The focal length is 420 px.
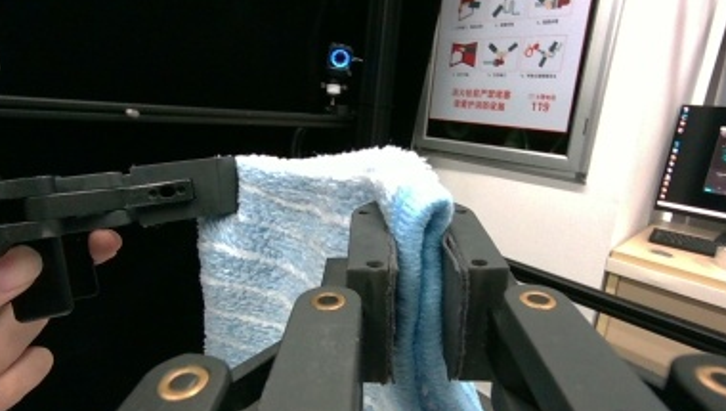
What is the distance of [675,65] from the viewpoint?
47.02 inches

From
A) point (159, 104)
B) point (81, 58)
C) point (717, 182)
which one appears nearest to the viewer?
point (81, 58)

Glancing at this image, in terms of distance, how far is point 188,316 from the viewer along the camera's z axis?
4.464 ft

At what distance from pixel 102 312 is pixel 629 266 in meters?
1.461

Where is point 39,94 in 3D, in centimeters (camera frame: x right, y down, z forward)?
(-65.5, -22.4, 85.2)

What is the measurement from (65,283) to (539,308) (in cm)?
16.5

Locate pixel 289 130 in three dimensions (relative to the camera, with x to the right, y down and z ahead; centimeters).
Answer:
(-23.3, -23.7, 132.9)

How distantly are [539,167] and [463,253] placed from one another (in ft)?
4.183

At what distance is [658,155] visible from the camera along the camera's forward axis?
129.5 centimetres

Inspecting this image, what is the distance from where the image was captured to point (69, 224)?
5.67 inches

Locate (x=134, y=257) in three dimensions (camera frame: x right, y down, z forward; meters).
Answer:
(-0.639, 0.145, 1.175)

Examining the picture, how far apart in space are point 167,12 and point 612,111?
1.156m

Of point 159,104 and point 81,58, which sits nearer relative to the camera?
point 81,58

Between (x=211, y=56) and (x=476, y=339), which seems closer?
(x=476, y=339)

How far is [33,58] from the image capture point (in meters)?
0.832

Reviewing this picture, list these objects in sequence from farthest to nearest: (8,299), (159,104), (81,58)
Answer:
(159,104) > (81,58) > (8,299)

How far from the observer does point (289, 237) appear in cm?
17.2

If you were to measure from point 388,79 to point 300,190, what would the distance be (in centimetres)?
119.9

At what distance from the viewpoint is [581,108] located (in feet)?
3.741

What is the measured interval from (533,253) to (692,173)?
0.592 m

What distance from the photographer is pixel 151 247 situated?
47.27 inches

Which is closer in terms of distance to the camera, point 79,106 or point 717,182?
point 79,106

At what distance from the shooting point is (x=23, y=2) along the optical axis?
803 mm
